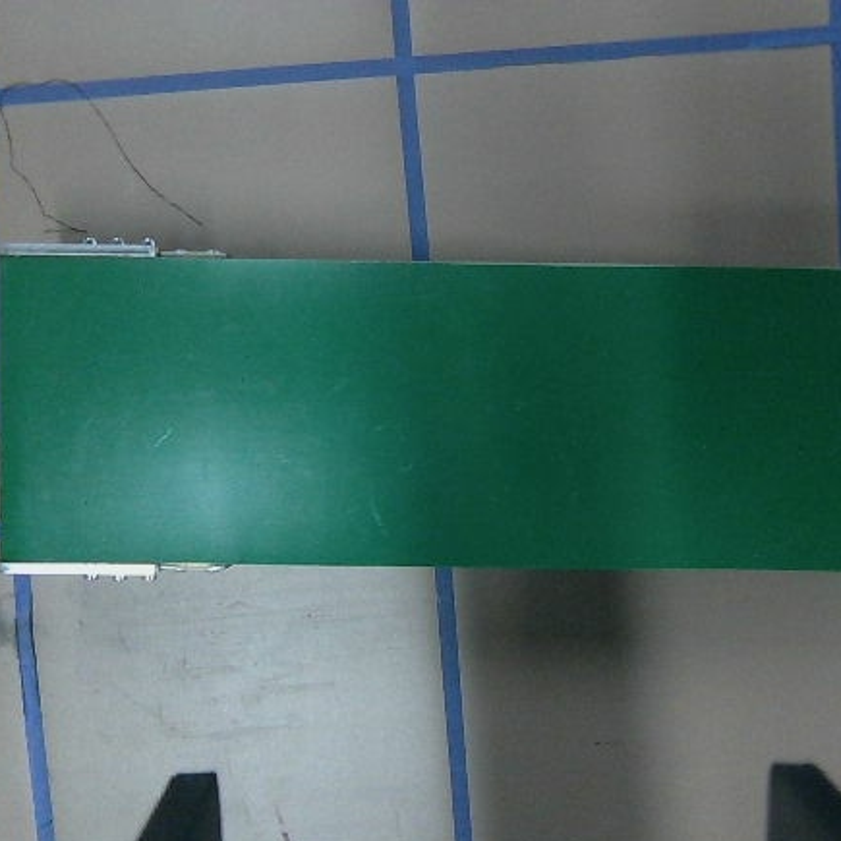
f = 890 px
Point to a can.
I don't see any can in this image.
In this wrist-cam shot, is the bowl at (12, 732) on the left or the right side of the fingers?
I don't see a bowl.
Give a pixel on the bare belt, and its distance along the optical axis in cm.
(509, 414), 44.5 centimetres
